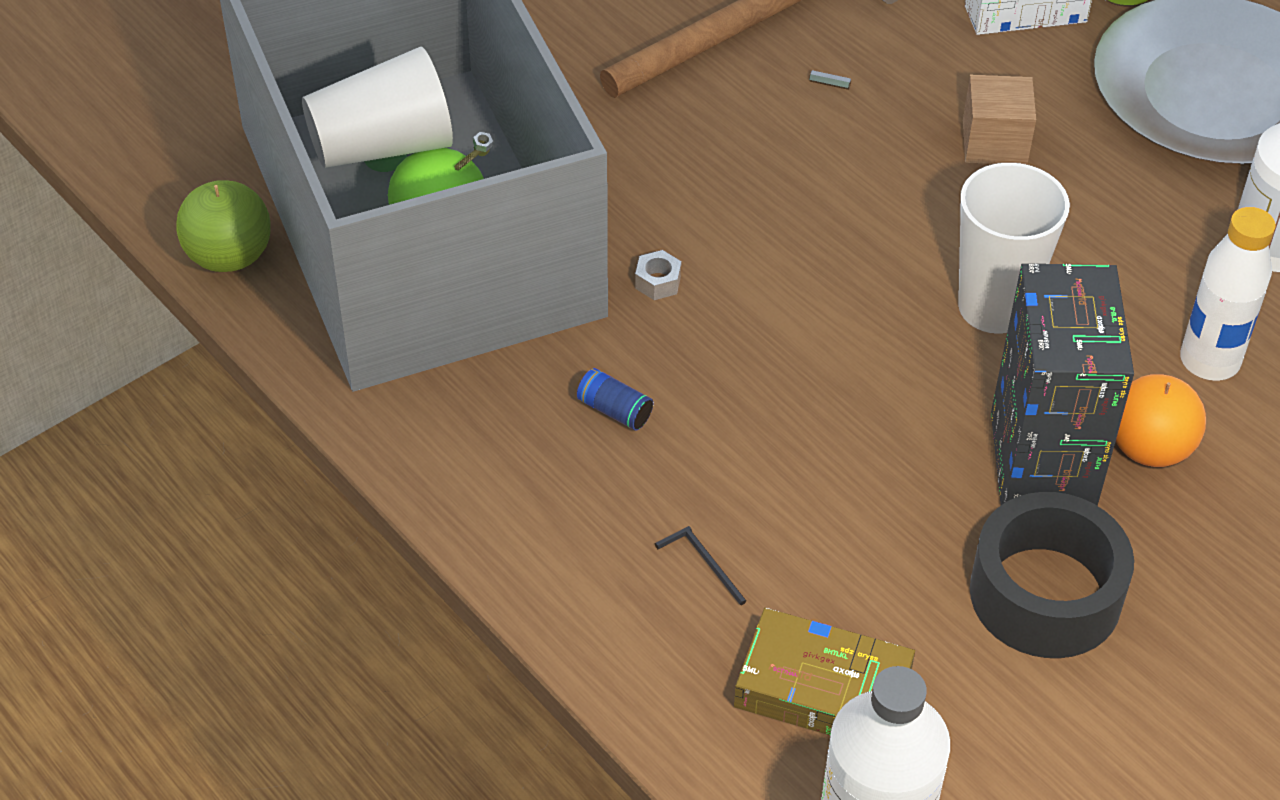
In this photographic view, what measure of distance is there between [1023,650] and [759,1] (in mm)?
651

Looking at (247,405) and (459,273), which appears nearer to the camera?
(459,273)

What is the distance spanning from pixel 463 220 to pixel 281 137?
0.157 metres

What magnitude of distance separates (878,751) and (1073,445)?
1.051 ft

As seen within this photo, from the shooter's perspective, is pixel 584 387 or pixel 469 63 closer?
pixel 584 387

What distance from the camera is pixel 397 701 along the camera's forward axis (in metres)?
2.306

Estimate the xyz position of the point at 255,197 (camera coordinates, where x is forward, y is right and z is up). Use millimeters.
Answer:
(1664, -289, 152)

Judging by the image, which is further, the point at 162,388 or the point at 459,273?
the point at 162,388

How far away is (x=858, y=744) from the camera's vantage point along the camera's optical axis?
126.2cm

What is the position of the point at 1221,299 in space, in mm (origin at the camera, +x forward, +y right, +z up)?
(1564, 411, 71)

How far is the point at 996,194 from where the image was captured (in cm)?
162.5

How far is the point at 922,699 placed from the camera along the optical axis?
4.057 ft

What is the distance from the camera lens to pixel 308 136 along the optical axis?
1.779 metres

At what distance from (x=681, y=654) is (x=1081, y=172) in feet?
1.840

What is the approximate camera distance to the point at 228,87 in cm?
182.0

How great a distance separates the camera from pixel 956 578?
1512 millimetres

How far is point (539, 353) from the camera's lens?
64.50 inches
